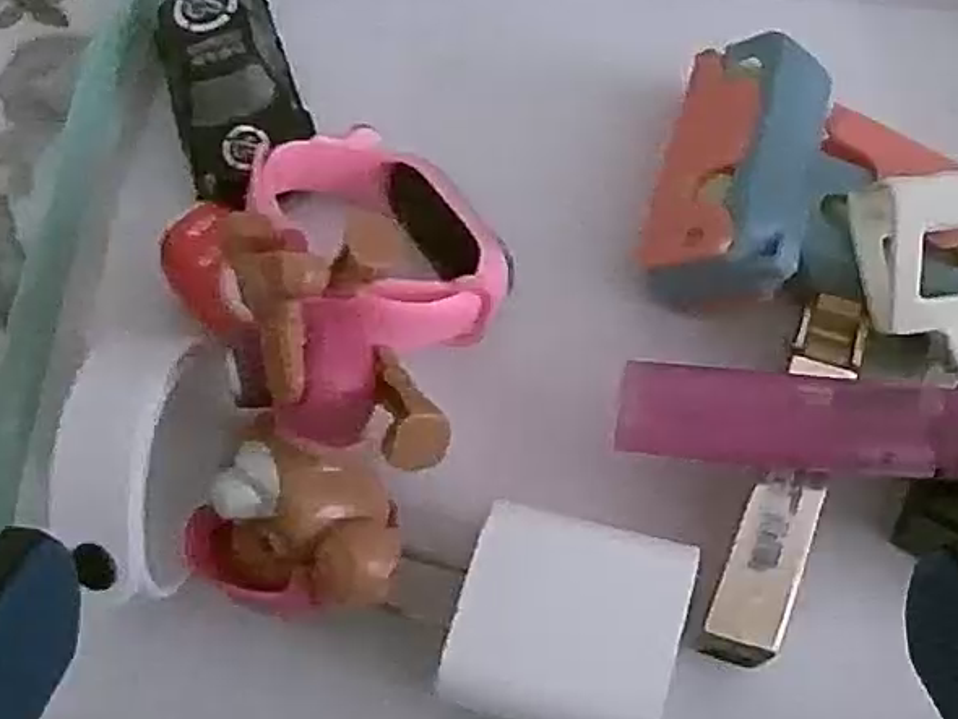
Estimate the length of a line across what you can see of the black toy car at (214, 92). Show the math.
True size: about 3.1 cm
Edge pixels: (173, 105), (290, 71)
Size in the image = sqrt((290 - 173)^2 + (105 - 71)^2) = 122 px
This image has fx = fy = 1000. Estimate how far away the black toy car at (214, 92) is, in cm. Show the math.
Depth = focal length * true size / size in the image = 1000 * 3.1 / 122 = 25.4 cm
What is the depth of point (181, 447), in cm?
21.5
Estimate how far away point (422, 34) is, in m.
0.277
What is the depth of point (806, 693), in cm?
18.6
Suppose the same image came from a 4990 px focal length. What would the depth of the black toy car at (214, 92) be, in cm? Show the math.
Depth = focal length * true size / size in the image = 4990 * 3.1 / 122 = 126.8 cm
